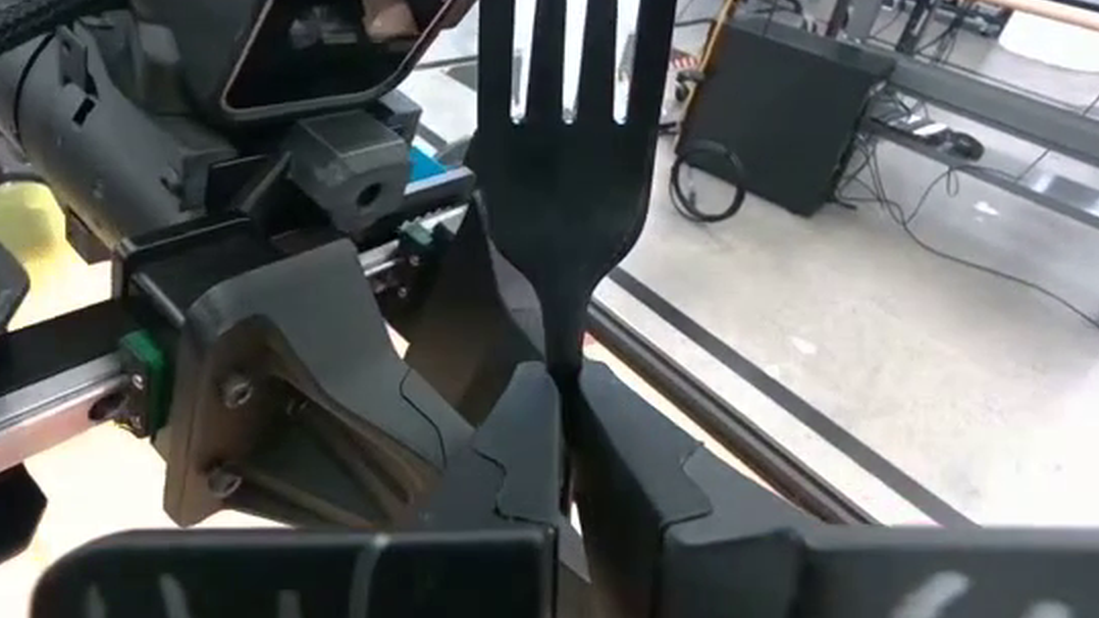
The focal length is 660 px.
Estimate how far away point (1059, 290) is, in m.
2.260
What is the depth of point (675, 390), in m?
0.497
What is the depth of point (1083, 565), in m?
0.034
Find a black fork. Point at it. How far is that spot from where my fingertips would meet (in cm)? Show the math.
Where the fingertips would meet: pixel (569, 387), depth: about 10.9 cm
Black fork: pixel (563, 170), depth: about 9.9 cm
Forward = object depth - fingertip depth = 9.9 - 10.9 = -1.0 cm
Right of the fingertips: about -0.2 cm
Down from the fingertips: about -3.4 cm
Distance = sqrt(forward^2 + right^2 + down^2) = sqrt((-1.0)^2 + (-0.2)^2 + (-3.4)^2) = 3.5 cm
